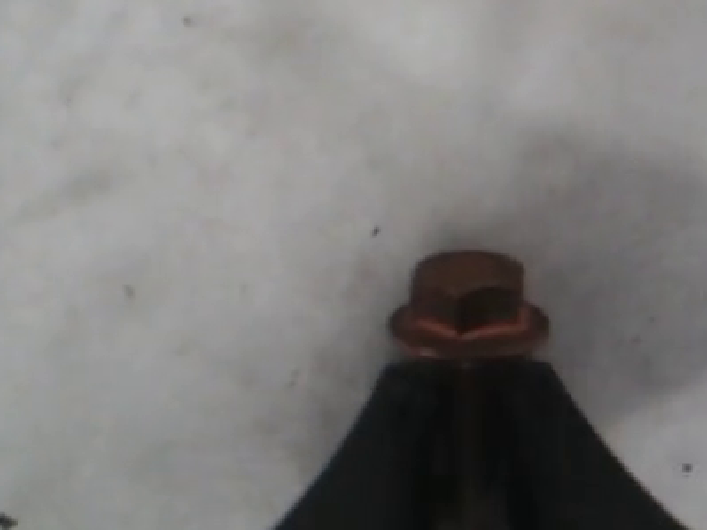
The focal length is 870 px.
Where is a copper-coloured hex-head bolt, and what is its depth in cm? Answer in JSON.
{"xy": [466, 312], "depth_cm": 10.8}
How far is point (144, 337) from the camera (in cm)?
11.2
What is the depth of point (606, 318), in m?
0.119
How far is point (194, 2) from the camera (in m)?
0.107
